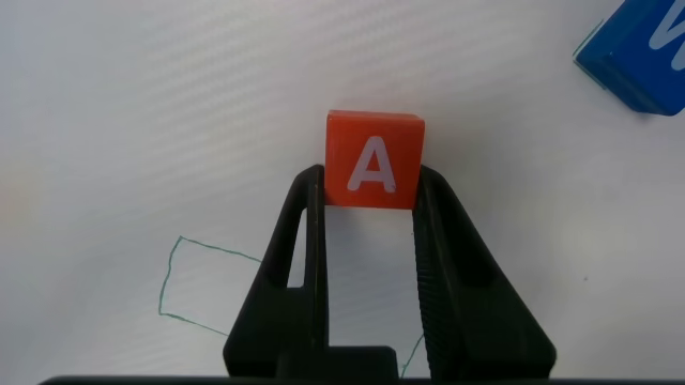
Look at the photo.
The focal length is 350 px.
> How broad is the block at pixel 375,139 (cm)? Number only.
2.8
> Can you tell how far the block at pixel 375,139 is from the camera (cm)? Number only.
10.1
